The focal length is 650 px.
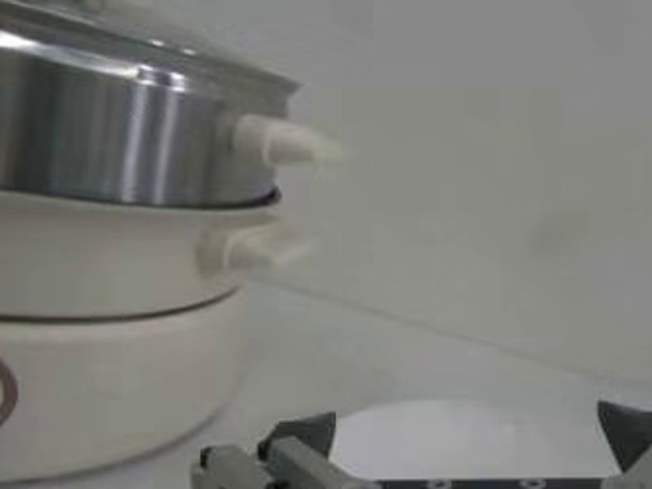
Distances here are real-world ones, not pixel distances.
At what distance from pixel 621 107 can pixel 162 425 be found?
1.728 feet

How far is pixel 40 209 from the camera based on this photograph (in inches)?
11.74

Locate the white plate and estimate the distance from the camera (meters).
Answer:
[397, 433], 0.423 meters

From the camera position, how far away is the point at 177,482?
0.368 meters

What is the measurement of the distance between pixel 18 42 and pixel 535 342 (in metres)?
0.566

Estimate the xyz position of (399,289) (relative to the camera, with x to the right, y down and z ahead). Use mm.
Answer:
(84, 51, 722)

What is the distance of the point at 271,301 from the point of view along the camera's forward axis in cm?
69.7

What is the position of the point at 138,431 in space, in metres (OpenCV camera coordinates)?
(-0.099, 0.101, 0.367)

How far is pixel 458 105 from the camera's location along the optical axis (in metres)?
0.684

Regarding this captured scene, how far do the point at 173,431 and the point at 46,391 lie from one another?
0.282ft

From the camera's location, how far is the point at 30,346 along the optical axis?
318mm

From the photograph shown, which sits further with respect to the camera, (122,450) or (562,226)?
(562,226)

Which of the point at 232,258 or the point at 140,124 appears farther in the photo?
the point at 232,258

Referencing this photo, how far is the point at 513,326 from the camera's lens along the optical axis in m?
0.691

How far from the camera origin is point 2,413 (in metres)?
0.321

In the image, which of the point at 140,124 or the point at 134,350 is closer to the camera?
the point at 140,124

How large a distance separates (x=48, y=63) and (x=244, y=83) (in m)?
0.093

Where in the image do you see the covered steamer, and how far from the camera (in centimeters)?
(4, 114), 28.6 centimeters

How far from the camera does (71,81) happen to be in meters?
0.292
